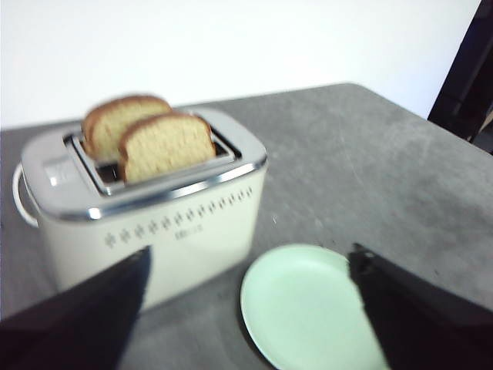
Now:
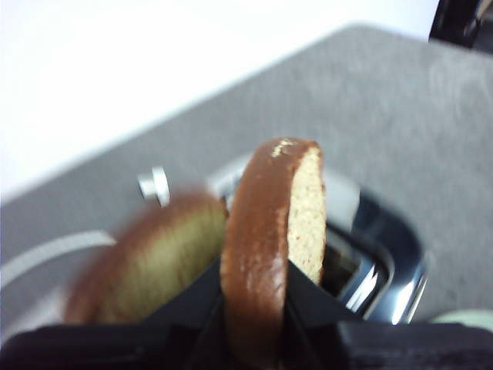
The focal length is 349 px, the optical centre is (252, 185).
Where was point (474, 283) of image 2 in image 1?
[340, 245]
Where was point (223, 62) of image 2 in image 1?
[234, 79]
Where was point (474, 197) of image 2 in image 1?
[372, 204]
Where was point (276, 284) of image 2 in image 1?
moved
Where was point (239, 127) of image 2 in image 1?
hidden
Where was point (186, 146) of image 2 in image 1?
hidden
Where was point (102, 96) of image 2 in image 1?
[138, 75]
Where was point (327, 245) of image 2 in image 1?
[219, 144]
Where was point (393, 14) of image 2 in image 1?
[391, 85]
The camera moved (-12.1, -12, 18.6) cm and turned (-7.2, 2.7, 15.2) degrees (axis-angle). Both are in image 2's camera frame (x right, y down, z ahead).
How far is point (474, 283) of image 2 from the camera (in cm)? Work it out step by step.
In image 1: (340, 245)
Lens distortion: small
With the camera's turn undone = (340, 245) rotated by (7.2, -2.7, -15.2) degrees = (329, 178)
Shift in x = 329 − 474 = -145 px
Pixels from centre = 329 − 252 = 77 px
Depth = (focal length × move right − pixels from centre × move ahead) ÷ shift = (349 × (-12.1) − 77 × 18.6) ÷ (-145) = (-4222.9 − 1432.2) ÷ (-145) = -5655.1 ÷ (-145) = 39.0 cm
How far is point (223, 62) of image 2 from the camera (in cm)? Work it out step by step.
In image 1: (234, 79)
Lens distortion: small
With the camera's turn undone = (234, 79) rotated by (7.2, -2.7, -15.2) degrees = (182, 40)
Shift in x = 182 − 223 = -41 px
Pixels from centre = 182 − 252 = -70 px
Depth = (focal length × move right − pixels from centre × move ahead) ÷ shift = (349 × (-12.1) − (-70) × 18.6) ÷ (-41) = (-4222.9 − (-1302)) ÷ (-41) = -2920.9 ÷ (-41) = 71.2 cm
